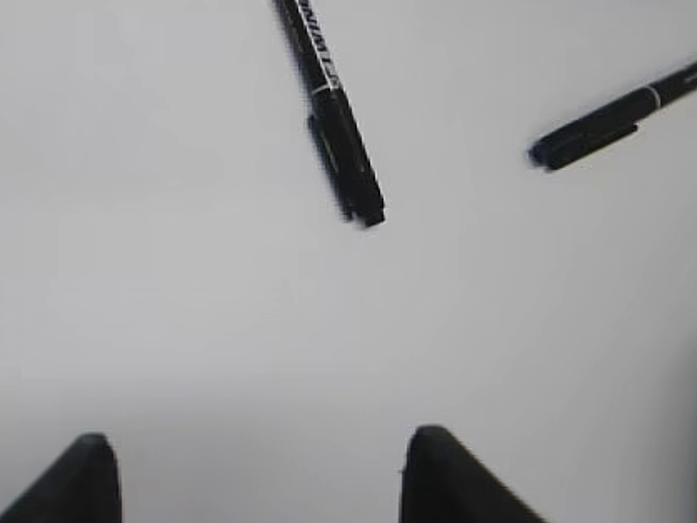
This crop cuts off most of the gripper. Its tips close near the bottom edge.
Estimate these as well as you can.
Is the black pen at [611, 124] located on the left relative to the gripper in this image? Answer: no
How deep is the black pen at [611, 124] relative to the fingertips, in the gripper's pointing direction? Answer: 196 millimeters
